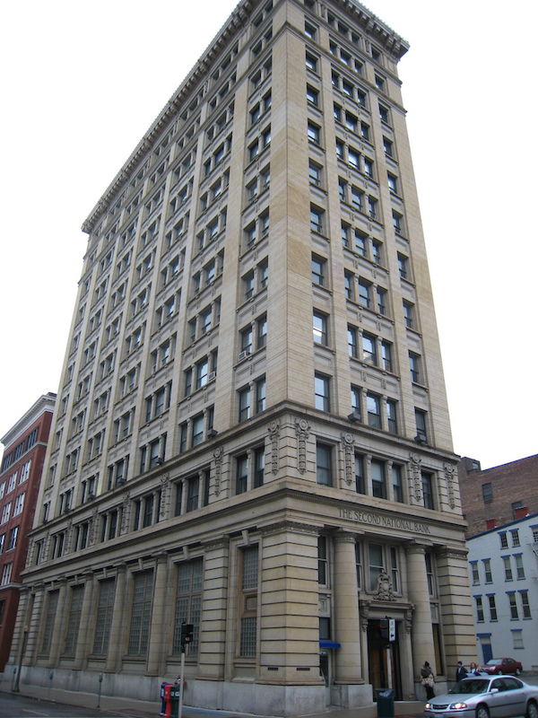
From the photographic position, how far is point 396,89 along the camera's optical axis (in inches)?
1991

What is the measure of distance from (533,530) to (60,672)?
42.7 m

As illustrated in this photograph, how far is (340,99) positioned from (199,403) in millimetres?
25070

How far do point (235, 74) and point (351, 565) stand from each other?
4112cm

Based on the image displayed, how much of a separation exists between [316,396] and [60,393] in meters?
44.4

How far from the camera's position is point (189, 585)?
32.2 metres

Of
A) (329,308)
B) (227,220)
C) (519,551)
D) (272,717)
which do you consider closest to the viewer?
(272,717)

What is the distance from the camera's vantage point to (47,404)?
2822 inches

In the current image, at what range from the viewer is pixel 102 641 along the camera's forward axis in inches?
1563

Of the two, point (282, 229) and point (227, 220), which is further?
point (227, 220)

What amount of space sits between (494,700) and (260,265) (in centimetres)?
2426

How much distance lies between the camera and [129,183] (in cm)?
6644

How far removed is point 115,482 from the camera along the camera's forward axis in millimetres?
45531

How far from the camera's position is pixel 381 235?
132 ft

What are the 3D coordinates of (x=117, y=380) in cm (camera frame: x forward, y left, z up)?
(5059, 1318, -183)

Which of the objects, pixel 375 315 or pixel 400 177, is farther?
pixel 400 177

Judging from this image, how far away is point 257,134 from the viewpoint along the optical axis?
4119cm

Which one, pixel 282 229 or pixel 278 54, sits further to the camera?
pixel 278 54

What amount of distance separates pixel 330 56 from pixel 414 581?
37.4 m

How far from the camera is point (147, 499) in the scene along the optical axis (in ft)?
130

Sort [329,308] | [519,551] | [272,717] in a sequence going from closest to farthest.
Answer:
[272,717], [329,308], [519,551]

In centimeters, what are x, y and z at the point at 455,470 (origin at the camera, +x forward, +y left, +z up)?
(3462, -1104, -662)

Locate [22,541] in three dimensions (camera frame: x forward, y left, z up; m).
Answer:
(64.56, 27.24, -20.19)
